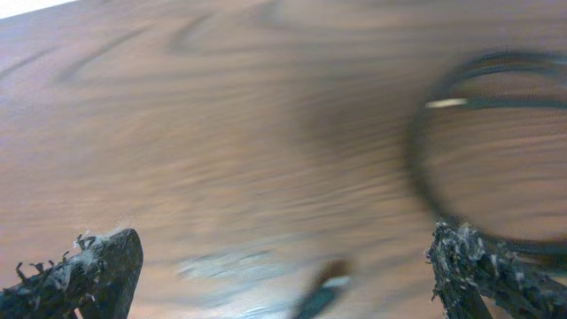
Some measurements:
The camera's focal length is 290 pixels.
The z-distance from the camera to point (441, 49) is 23.9 centimeters.
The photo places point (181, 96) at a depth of 28.6 centimeters.
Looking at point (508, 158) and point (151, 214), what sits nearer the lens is point (508, 158).
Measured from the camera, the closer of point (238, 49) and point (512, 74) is point (512, 74).
